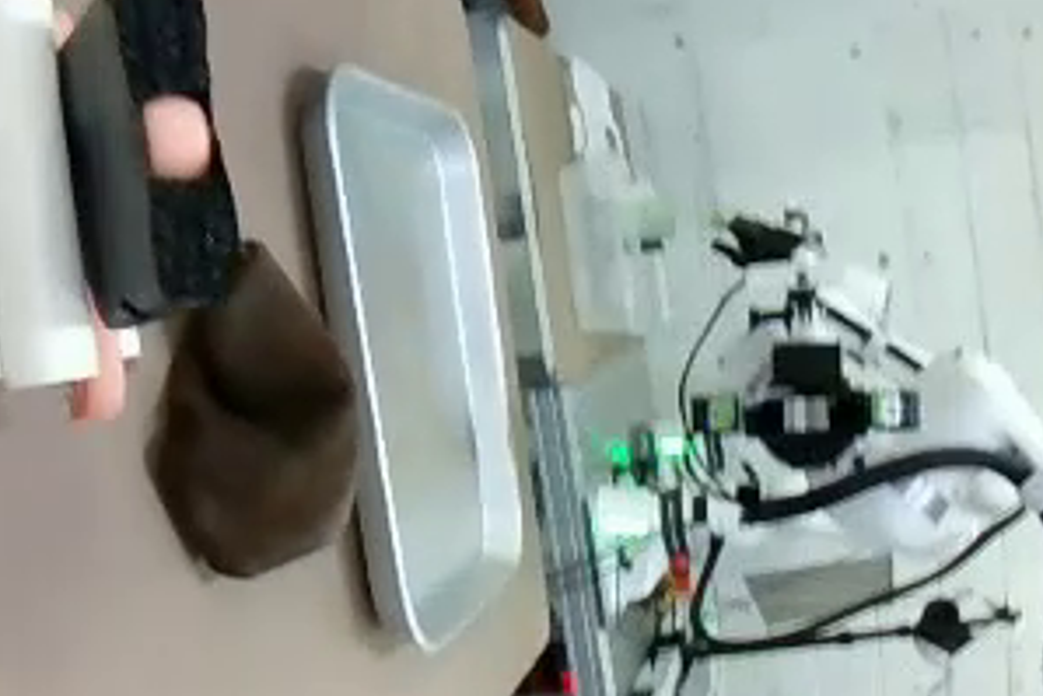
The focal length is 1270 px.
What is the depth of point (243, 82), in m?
0.65
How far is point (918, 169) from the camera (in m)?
3.29
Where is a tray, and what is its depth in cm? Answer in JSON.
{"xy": [397, 190], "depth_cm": 86.8}
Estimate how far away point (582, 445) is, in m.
2.10
